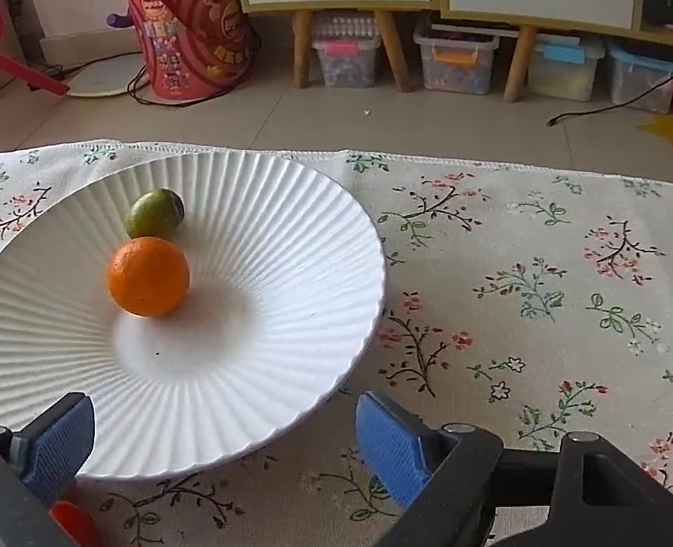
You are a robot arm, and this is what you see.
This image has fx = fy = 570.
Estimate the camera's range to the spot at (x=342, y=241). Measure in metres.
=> 0.273 metres.
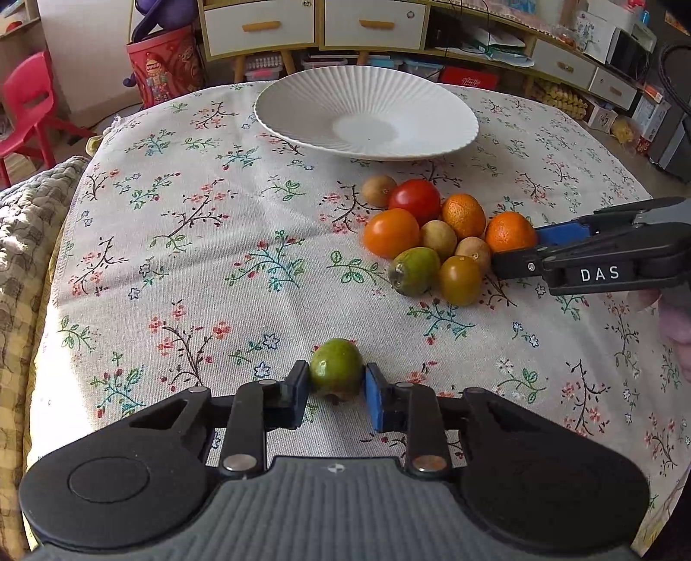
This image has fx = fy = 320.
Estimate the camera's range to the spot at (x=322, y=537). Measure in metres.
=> 0.041 metres.
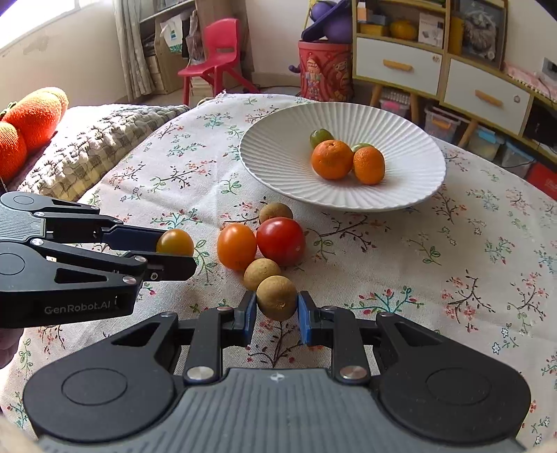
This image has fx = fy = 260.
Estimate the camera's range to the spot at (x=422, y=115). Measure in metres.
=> 0.921 metres.
